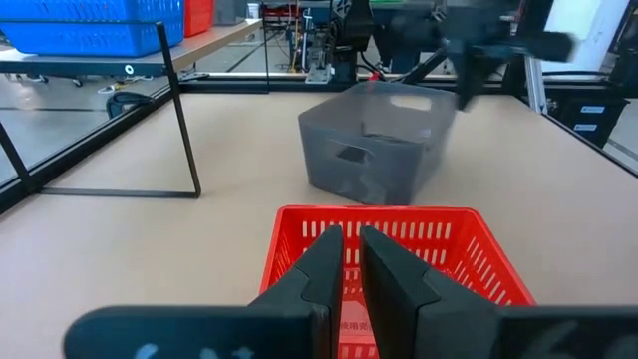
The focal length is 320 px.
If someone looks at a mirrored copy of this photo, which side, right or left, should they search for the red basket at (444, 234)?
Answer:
left
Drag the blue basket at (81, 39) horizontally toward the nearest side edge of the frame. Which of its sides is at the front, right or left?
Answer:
left
